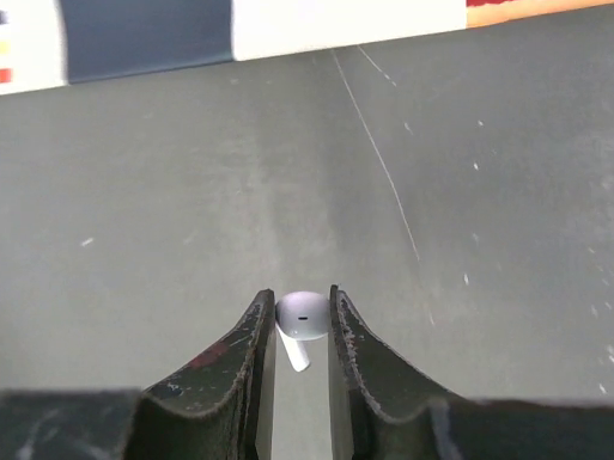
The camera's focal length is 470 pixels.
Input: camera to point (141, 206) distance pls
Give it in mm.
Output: 238 mm
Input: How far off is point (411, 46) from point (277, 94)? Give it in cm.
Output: 5.9 cm
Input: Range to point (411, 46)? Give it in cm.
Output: 18.0 cm
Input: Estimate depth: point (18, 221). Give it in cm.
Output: 26.6 cm
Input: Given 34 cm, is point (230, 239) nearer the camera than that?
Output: yes
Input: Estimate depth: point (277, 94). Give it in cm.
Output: 20.1 cm
